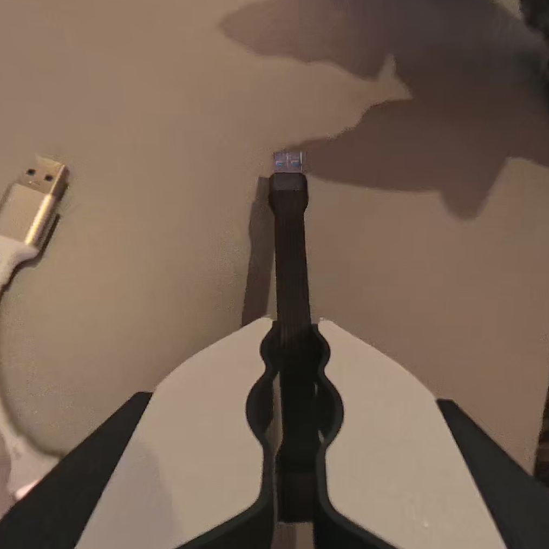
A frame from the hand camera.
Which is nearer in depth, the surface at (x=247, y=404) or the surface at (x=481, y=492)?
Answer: The surface at (x=481, y=492).
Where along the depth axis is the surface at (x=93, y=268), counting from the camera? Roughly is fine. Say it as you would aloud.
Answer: Sixteen centimetres.
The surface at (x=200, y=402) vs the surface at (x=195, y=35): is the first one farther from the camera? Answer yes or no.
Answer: No.
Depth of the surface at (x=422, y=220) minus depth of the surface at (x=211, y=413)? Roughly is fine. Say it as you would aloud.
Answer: Fifteen centimetres.
